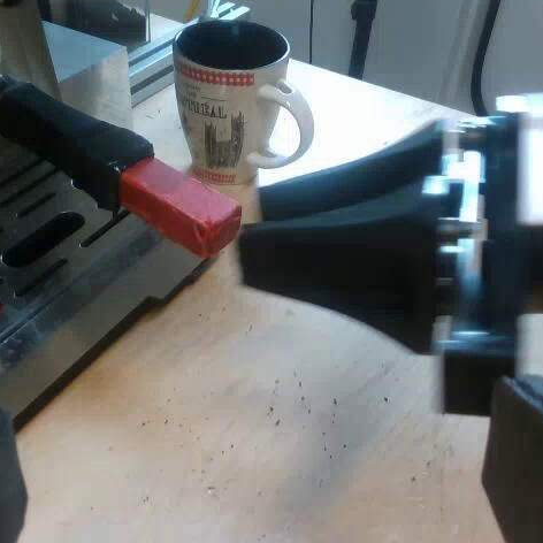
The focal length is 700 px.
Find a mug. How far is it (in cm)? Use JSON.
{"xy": [244, 106], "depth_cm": 48.2}
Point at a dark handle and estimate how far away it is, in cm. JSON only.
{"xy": [90, 148], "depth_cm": 28.6}
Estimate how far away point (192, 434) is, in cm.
36.1
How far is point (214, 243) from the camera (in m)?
0.263
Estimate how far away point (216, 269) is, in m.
0.459
